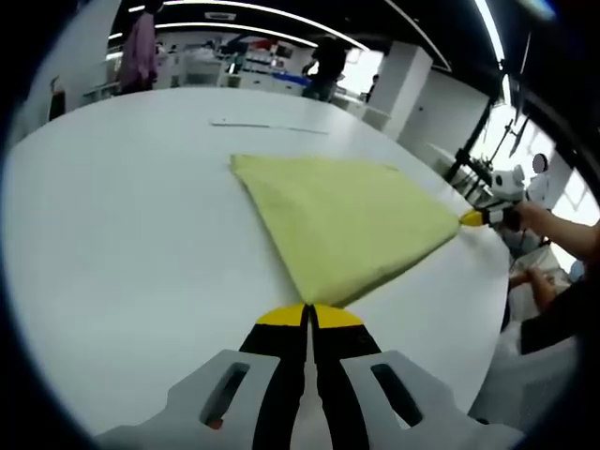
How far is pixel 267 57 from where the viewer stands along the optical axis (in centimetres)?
396.2

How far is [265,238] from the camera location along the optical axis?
17.4 cm

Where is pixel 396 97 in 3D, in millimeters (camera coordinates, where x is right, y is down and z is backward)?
(1873, -2637, -3358)

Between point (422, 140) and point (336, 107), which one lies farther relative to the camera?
point (422, 140)

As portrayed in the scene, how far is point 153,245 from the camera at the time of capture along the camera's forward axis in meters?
0.127

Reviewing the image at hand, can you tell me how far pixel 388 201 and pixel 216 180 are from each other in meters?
0.237

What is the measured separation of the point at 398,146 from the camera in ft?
2.325

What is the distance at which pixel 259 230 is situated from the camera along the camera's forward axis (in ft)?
0.587

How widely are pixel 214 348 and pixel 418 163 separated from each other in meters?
0.751

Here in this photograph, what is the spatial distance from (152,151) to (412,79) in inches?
190.10

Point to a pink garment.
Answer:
(138, 52)

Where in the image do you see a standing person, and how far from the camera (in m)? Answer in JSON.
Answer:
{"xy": [324, 64], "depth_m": 1.797}

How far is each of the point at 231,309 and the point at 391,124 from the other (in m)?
4.672

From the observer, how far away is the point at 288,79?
220.9cm

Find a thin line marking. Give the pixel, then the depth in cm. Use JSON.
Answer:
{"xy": [267, 125], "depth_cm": 40.7}

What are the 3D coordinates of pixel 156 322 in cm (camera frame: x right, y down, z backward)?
(-10.0, 6.7, -8.9)

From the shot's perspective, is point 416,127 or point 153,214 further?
point 416,127

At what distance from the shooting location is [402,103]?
3486mm

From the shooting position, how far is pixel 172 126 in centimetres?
29.4

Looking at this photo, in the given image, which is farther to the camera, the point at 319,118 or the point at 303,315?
the point at 319,118
